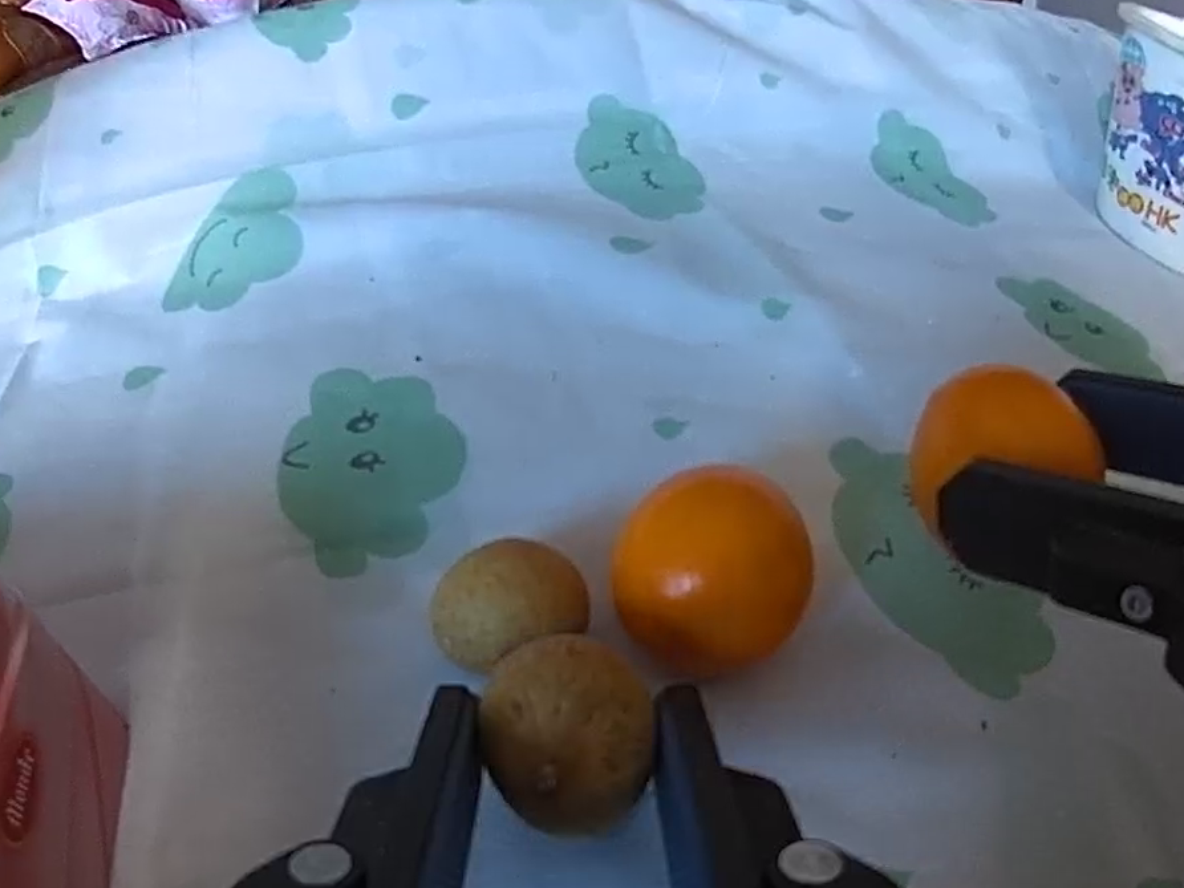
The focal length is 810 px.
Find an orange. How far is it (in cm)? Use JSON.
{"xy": [709, 564], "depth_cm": 12.9}
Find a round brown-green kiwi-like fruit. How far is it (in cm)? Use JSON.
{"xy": [562, 714], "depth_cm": 10.5}
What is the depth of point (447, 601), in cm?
13.7
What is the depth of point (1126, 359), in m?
0.204
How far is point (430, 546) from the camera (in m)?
0.165
